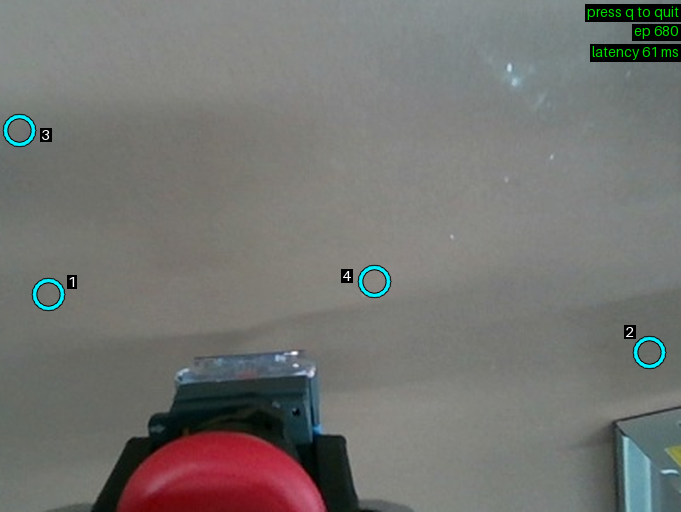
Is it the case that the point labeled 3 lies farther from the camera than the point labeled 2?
No.
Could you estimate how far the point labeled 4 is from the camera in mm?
215mm.
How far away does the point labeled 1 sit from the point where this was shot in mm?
200mm.
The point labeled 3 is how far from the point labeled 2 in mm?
221mm.
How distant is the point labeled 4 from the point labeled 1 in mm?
104mm.
